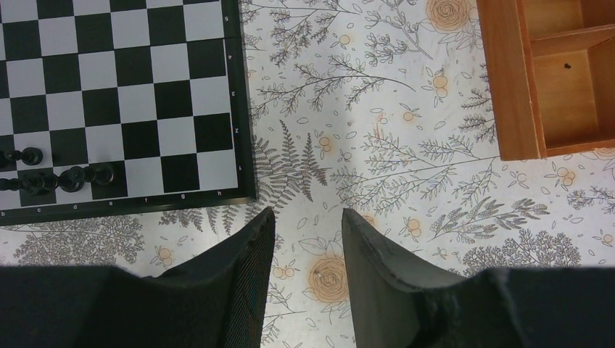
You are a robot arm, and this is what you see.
<question>Is the black pawn at (30, 156) positioned to the left or right of the gripper in this frame?</question>
<answer>left</answer>
<question>By how much, and which way, is the board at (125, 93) off to the side of the gripper?</question>
<answer>left: 6.3 inches</answer>
<question>Quick check: fingertips to the board, along the approach axis, how far?</question>
<answer>approximately 5.7 inches</answer>
<question>What forward distance along the approach axis separates the fingertips from the black pawn at (30, 156)?</question>
<answer>approximately 4.0 inches</answer>
